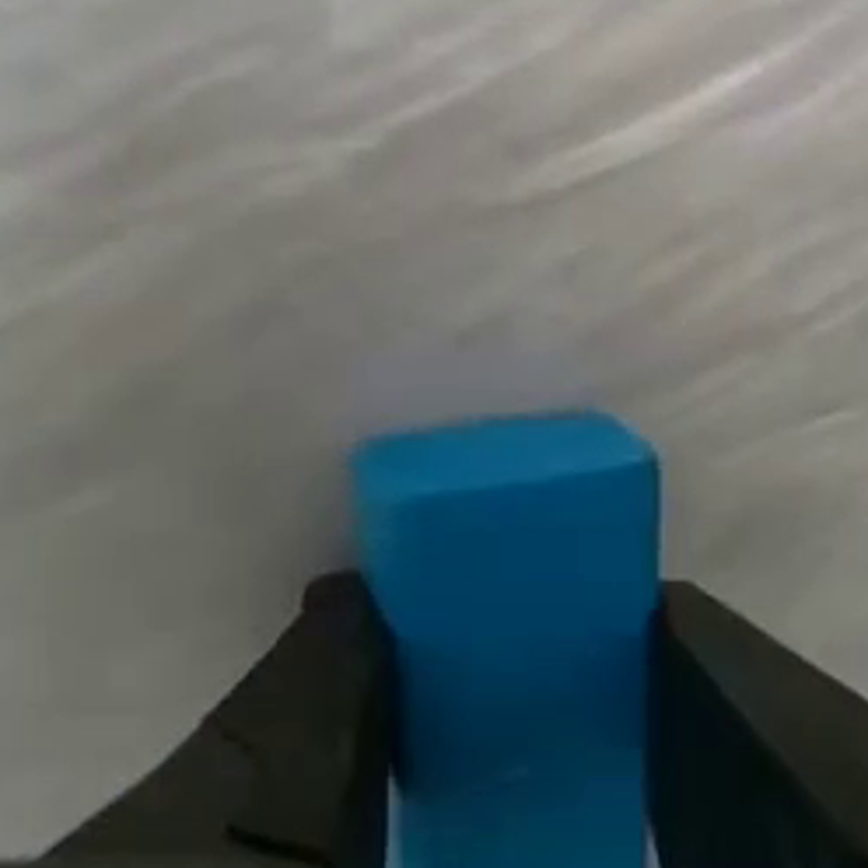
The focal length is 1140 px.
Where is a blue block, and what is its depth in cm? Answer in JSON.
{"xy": [505, 509], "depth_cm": 8.2}
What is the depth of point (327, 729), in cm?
7.4
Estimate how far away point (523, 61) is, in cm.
8.6
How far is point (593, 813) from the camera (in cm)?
9.1
